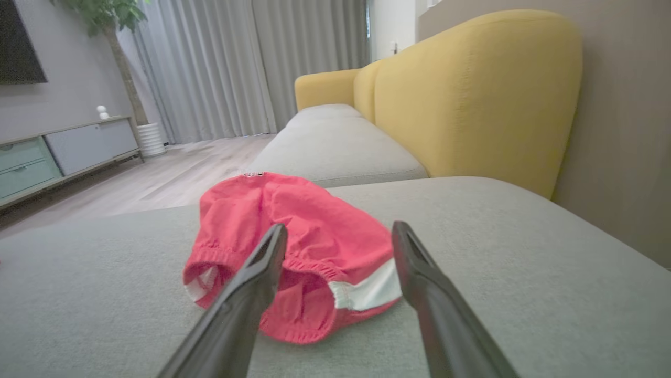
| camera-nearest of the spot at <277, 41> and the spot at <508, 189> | The spot at <508, 189> |
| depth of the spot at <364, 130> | 111.8 cm |
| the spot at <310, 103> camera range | 277.0 cm |
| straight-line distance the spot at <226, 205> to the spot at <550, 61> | 71.2 cm |
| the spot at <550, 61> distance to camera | 53.7 cm |
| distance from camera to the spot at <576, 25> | 57.5 cm |
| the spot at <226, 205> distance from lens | 30.1 cm |
